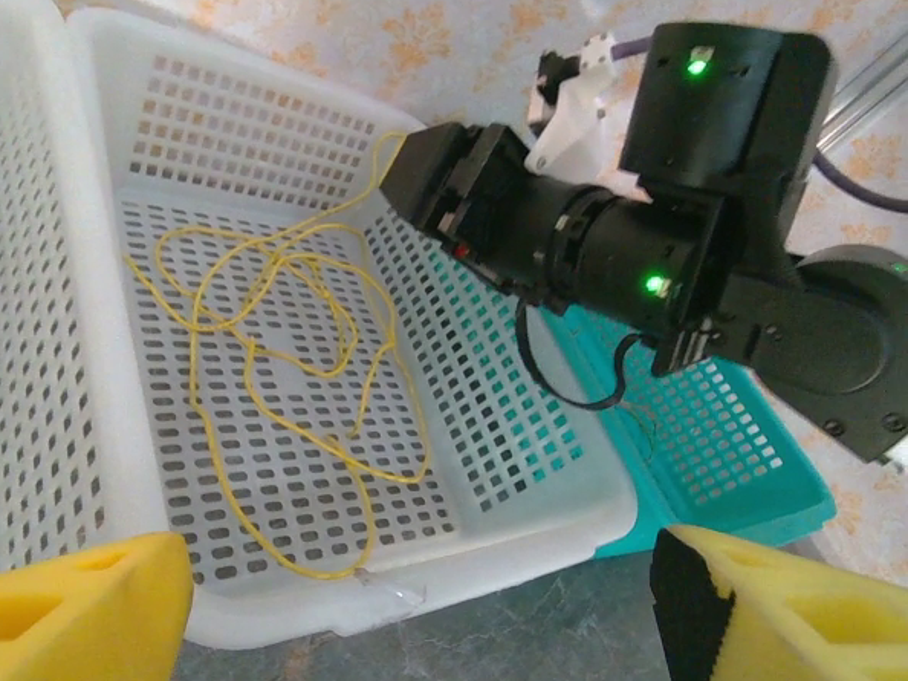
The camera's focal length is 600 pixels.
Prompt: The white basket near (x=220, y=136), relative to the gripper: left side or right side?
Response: left

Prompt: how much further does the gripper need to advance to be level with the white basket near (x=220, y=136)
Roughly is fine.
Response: ~36 centimetres

